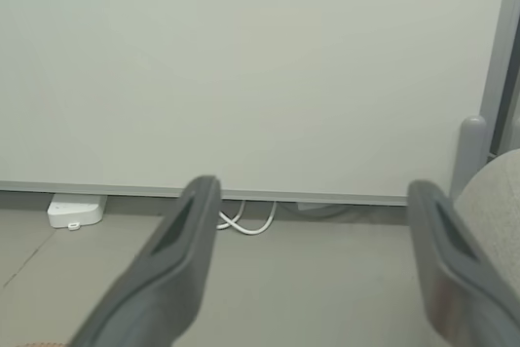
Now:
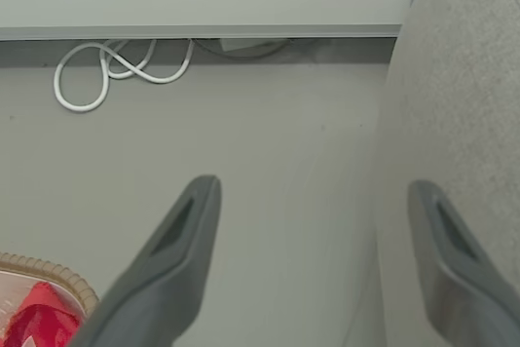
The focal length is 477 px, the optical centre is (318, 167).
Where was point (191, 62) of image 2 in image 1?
[274, 219]
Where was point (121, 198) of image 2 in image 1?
[220, 327]
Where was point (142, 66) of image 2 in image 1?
[236, 220]
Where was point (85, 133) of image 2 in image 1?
hidden
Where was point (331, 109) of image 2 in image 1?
[386, 263]
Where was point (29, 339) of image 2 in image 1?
out of view
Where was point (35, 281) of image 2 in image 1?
out of view
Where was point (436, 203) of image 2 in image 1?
on the gripper
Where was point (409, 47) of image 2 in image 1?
hidden
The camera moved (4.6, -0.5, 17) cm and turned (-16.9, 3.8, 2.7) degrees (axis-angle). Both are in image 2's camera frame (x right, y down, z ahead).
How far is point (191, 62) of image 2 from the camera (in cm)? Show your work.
Same point in image 1: (274, 219)
Lens distortion: small
Corrected for the turn = (274, 219) rotated by (16.9, -3.8, -2.7) degrees = (240, 80)
Shift in x = 240 − 191 = 49 px
Pixels from centre = 240 − 318 = -78 px
Depth = (focal length × move right − pixels from centre × move ahead) ÷ shift = (477 × 4.6 − (-78) × 17) ÷ 49 = (2194.2 − (-1326)) ÷ 49 = 3520.2 ÷ 49 = 71.8 cm
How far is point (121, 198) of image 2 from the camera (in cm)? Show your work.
Same point in image 1: (220, 327)
Lens distortion: small
Corrected for the turn = (220, 327) rotated by (16.9, -3.8, -2.7) degrees = (197, 187)
Shift in x = 197 − 121 = 76 px
Pixels from centre = 197 − 318 = -121 px
Depth = (focal length × move right − pixels from centre × move ahead) ÷ shift = (477 × 4.6 − (-121) × 17) ÷ 76 = (2194.2 − (-2057)) ÷ 76 = 4251.2 ÷ 76 = 55.9 cm
